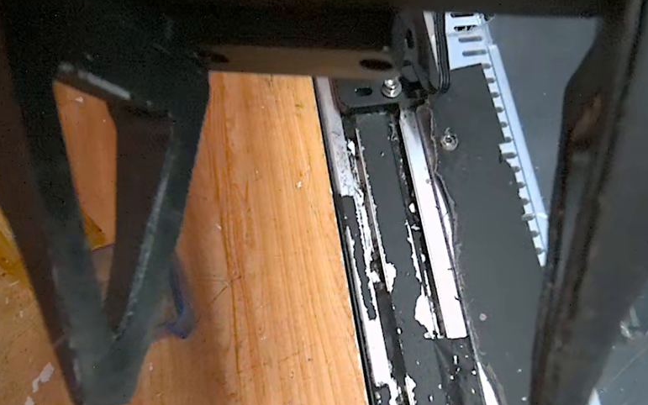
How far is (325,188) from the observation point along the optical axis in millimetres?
358

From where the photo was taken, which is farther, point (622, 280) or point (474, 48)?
point (474, 48)

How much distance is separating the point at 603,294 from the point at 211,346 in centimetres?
26.3

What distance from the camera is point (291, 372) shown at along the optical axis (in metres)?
0.310

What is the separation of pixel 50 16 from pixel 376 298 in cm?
25.5

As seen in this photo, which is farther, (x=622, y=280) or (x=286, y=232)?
(x=286, y=232)

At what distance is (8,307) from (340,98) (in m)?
0.227

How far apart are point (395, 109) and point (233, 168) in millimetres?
113

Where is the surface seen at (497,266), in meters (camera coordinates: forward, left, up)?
(0.336, -0.107, -0.037)

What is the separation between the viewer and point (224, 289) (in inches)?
13.01

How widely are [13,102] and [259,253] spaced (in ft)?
0.802

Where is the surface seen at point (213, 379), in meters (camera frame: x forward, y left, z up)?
(0.309, 0.060, -0.093)

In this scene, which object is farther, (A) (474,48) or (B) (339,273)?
(A) (474,48)

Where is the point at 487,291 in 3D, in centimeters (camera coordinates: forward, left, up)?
(33.0, -9.9, -5.1)

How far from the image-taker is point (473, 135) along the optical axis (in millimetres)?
374

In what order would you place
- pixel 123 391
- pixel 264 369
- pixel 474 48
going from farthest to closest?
pixel 474 48 → pixel 264 369 → pixel 123 391

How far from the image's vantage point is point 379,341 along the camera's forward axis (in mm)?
321

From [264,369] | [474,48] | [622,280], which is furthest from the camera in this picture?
[474,48]

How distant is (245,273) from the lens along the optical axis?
335 millimetres

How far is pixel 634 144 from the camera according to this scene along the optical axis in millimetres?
74

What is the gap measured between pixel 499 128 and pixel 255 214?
168mm

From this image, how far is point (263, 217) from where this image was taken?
350 millimetres

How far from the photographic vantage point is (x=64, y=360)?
0.117 m
